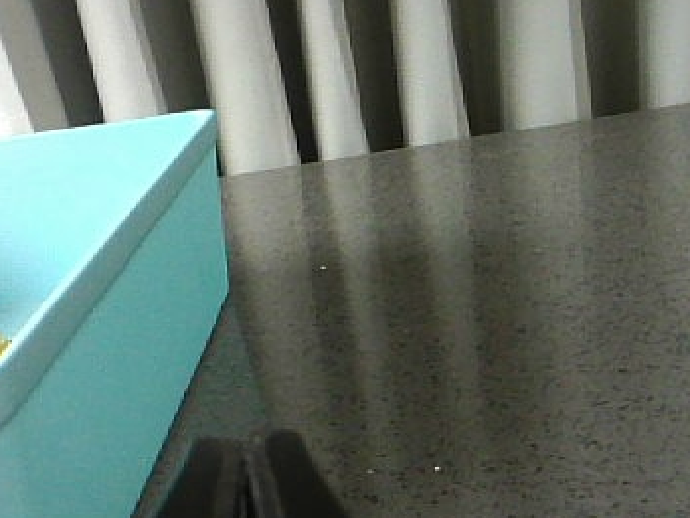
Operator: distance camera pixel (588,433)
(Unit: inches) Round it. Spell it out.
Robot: fourteen inches
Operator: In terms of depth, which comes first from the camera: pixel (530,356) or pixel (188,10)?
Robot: pixel (530,356)
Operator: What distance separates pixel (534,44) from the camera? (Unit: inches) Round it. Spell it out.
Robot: thirty inches
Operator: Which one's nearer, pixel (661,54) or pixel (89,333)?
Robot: pixel (89,333)
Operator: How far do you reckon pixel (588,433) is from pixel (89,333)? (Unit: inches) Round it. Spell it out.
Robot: seven inches
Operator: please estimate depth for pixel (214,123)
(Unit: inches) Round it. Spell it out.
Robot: twenty inches
